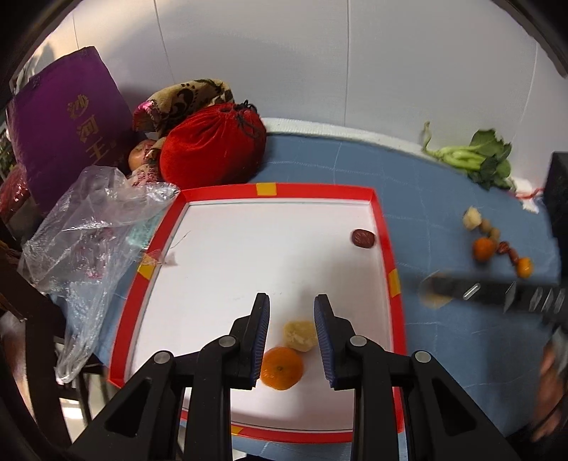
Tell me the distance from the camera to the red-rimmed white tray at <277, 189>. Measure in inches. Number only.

10.3

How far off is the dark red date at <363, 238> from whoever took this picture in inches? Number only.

8.9

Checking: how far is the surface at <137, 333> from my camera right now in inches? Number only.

6.9

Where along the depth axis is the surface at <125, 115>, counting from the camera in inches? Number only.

11.3

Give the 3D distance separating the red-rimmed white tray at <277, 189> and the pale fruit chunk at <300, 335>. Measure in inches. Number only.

6.8

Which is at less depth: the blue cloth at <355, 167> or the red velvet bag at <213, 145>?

red velvet bag

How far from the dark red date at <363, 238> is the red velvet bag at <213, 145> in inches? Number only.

8.5

